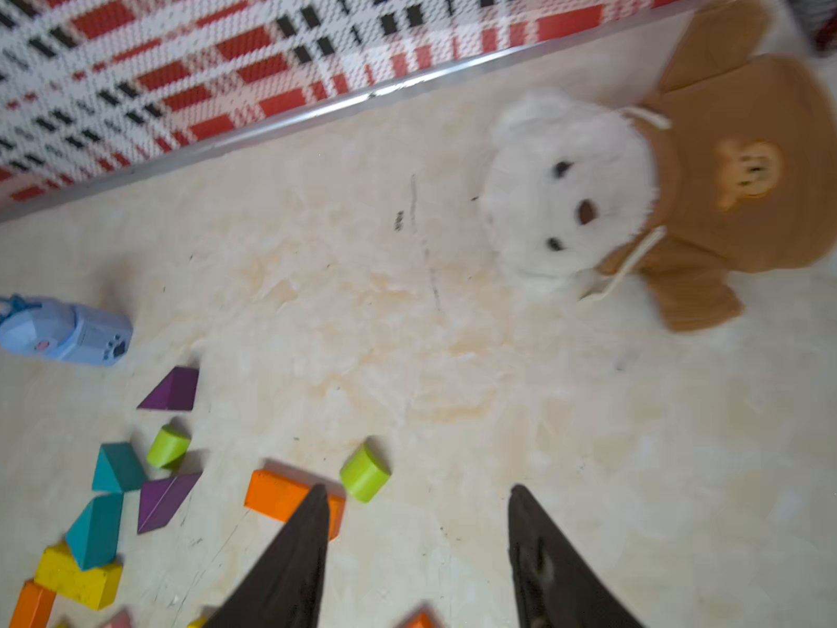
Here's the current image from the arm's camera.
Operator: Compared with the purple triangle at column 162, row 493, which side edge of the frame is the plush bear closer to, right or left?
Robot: Right
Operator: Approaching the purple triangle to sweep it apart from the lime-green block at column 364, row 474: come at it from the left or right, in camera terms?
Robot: Right
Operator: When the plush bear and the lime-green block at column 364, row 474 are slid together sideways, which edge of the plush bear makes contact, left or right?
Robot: Left
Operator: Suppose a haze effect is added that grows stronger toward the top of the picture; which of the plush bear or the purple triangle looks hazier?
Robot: The plush bear
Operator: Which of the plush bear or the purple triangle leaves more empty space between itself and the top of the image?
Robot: The purple triangle
